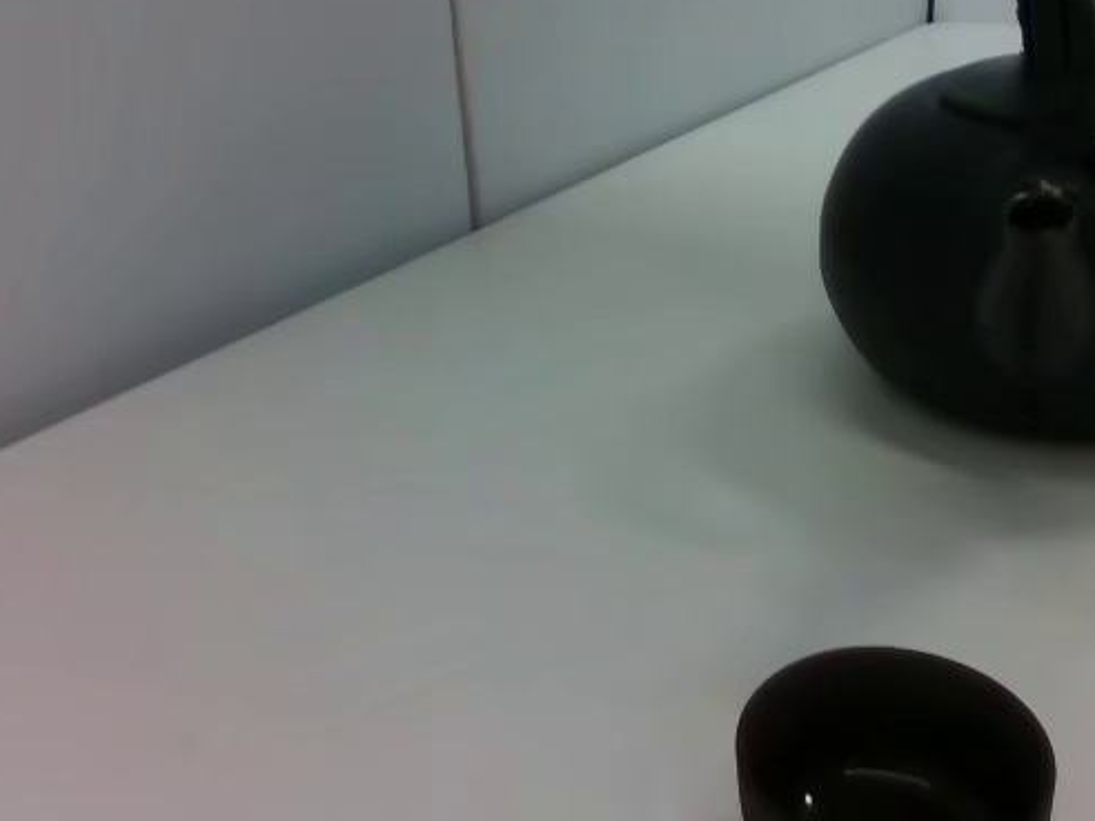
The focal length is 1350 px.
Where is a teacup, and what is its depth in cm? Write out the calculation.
Position in the image: (898, 733)
Opposite edges: (737, 734), (1044, 734)
Size in the image = 1044 − 737 = 307 px
Physical size ≈ 5.0 cm
Distance from the camera = focal length × physical size / size in the image = 1350 × 5.0 / 307 = 22.0 cm
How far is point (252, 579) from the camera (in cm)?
33.1
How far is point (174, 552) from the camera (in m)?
0.344
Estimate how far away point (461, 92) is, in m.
0.527
